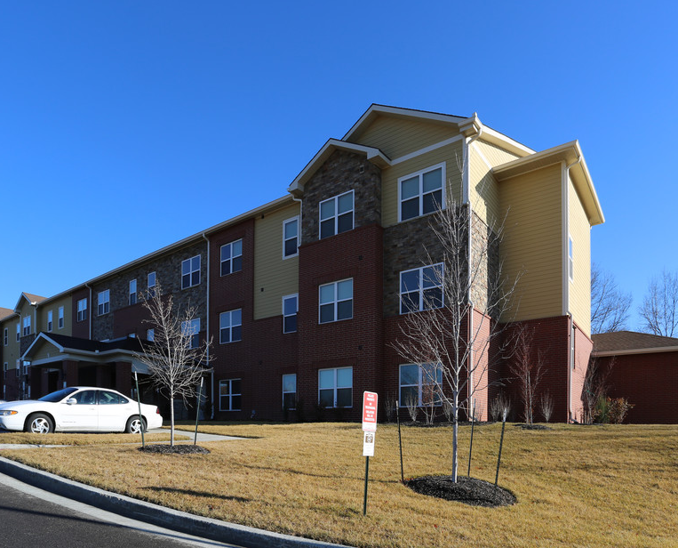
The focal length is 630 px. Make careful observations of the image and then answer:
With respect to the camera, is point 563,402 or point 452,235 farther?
point 563,402

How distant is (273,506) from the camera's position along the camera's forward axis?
8.00m

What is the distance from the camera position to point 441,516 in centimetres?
807

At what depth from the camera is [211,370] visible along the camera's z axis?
28.5m

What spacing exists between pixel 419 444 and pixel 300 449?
2.97 meters

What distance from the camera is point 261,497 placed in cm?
846

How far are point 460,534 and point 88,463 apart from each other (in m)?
6.52

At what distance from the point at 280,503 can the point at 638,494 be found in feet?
19.8

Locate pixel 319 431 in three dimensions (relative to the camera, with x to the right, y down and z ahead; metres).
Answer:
(-0.53, 4.27, 17.04)

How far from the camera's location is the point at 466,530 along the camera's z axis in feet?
24.3

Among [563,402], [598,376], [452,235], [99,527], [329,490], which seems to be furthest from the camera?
[598,376]

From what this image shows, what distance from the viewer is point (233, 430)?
60.8ft

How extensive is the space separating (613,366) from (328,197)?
505 inches

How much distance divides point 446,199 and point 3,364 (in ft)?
150

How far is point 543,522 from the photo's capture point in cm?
817

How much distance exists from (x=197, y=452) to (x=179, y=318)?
18.5m

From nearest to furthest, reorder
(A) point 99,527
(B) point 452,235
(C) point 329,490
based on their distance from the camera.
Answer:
(A) point 99,527
(C) point 329,490
(B) point 452,235

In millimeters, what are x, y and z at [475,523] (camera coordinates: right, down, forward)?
(1690, 3081, 7822)

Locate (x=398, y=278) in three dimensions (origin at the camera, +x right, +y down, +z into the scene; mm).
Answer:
(2066, 139, 22070)

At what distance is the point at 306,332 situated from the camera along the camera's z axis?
79.4ft

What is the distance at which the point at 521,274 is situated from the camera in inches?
866

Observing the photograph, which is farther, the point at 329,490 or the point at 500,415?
the point at 500,415
